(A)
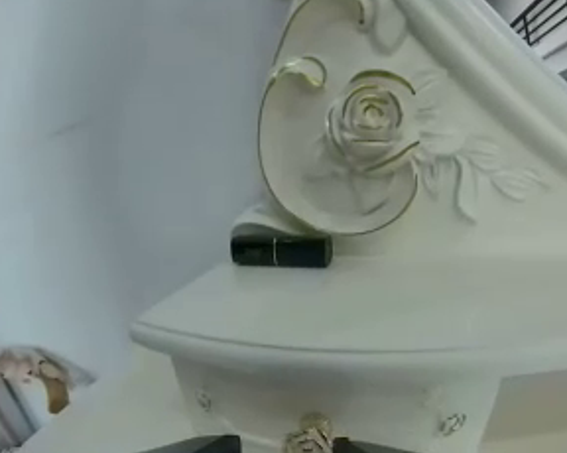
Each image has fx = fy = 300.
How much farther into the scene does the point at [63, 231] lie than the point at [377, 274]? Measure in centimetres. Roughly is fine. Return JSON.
{"result_cm": 17}
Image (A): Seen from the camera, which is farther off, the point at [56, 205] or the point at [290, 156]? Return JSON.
{"result": "point at [56, 205]"}
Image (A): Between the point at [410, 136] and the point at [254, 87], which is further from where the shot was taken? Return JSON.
{"result": "point at [254, 87]"}
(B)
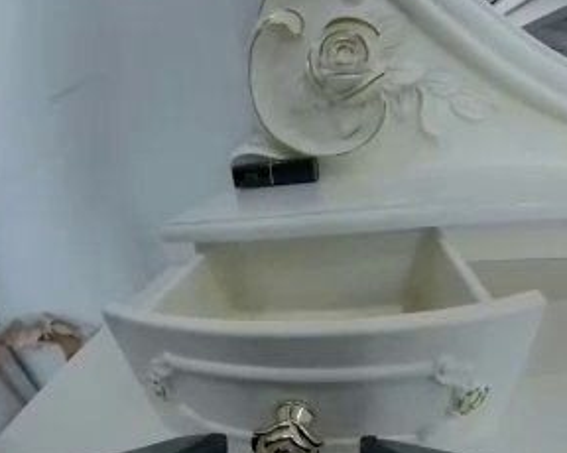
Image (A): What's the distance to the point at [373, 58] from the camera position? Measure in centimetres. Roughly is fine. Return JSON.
{"result_cm": 19}
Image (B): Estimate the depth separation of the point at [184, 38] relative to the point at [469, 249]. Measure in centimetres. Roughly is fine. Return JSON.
{"result_cm": 4}
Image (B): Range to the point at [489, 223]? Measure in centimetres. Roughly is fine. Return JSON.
{"result_cm": 14}
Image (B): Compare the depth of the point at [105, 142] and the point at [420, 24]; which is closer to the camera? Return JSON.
{"result": "point at [420, 24]"}
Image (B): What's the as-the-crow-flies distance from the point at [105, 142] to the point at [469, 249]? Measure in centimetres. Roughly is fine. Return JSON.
{"result_cm": 43}
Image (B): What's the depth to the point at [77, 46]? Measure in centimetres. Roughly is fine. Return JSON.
{"result_cm": 31}
